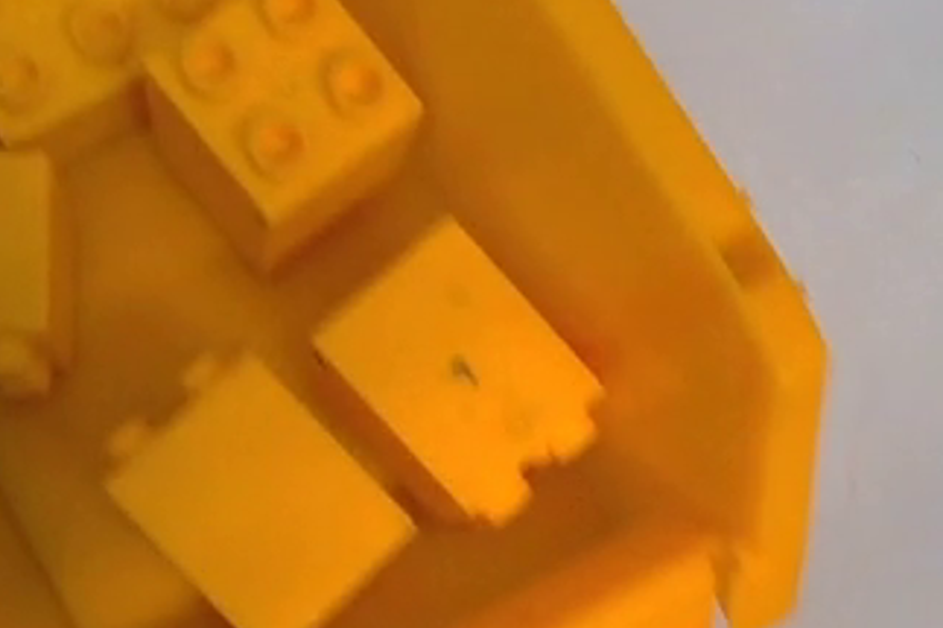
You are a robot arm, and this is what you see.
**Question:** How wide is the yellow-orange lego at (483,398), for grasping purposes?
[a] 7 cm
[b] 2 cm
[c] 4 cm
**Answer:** [c]

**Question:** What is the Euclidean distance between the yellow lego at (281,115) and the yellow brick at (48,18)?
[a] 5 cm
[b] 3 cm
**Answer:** [a]

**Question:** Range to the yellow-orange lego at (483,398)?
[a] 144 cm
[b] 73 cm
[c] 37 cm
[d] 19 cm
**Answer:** [d]

